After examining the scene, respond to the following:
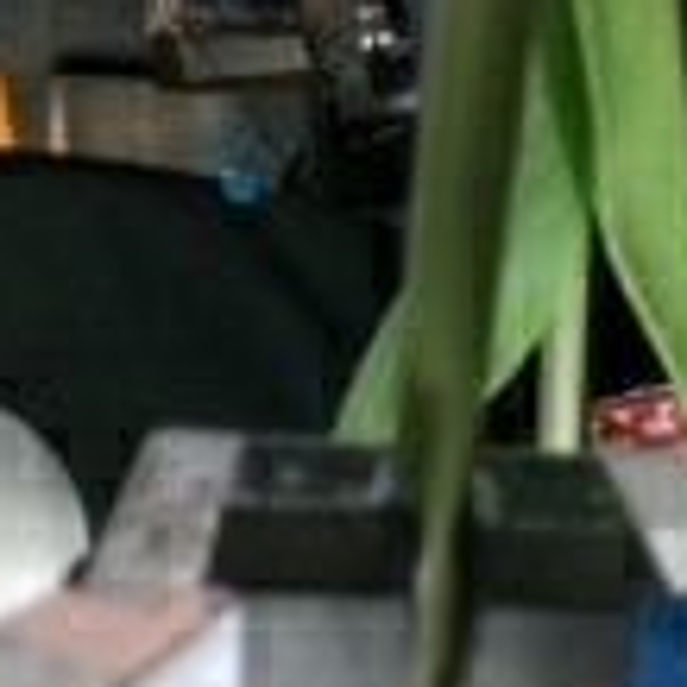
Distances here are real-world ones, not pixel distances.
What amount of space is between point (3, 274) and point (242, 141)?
1.304 m

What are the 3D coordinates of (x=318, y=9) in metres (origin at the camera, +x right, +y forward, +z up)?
(-0.037, 1.477, 0.503)

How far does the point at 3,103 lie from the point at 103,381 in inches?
50.86

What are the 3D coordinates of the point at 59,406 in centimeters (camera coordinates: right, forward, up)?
(-29.8, 102.0, -6.7)

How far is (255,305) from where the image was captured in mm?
1061

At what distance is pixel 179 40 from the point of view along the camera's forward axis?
1.560 m

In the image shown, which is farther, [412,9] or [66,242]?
[412,9]

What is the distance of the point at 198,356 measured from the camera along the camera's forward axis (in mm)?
1045

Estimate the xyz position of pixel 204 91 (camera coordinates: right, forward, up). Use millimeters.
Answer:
(-230, 1630, 419)

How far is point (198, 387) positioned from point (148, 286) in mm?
123

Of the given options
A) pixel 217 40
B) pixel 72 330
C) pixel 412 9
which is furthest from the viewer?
pixel 217 40

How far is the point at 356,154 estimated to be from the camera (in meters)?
1.884

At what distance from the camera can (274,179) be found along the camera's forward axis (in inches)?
92.37

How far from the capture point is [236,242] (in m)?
1.073

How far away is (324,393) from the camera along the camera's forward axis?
1.058m

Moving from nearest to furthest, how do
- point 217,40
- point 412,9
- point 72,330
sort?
point 72,330
point 412,9
point 217,40

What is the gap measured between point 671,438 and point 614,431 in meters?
0.089

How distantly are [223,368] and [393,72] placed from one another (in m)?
1.118

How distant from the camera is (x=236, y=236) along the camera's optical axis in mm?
1076

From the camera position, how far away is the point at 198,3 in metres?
1.490

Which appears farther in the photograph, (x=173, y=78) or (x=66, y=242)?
(x=173, y=78)

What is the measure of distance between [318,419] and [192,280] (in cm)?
20.6

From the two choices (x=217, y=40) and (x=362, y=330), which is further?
(x=217, y=40)
